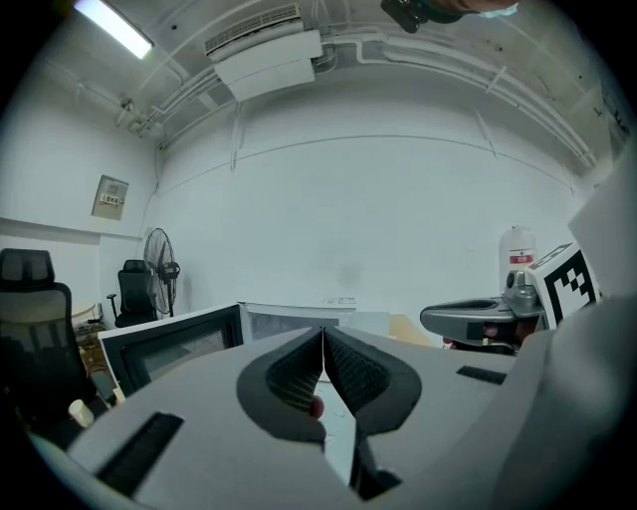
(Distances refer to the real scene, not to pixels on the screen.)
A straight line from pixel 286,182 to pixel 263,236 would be 460 millimeters long.
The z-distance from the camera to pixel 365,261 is 976 millimeters.
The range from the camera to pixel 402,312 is 910 millimeters.
